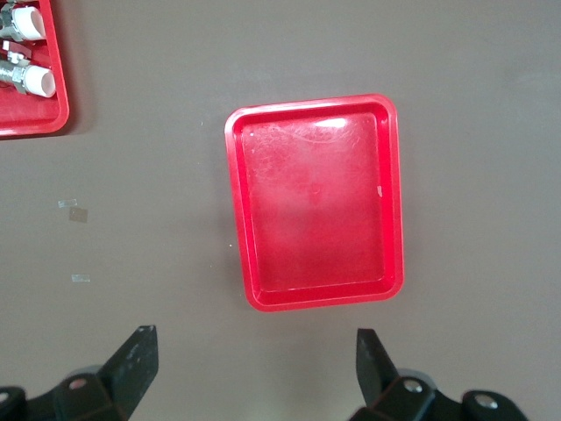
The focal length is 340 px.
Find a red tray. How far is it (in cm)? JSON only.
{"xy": [316, 203], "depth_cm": 56.8}
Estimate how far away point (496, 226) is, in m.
0.579
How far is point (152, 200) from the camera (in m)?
0.564
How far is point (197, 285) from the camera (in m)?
0.592
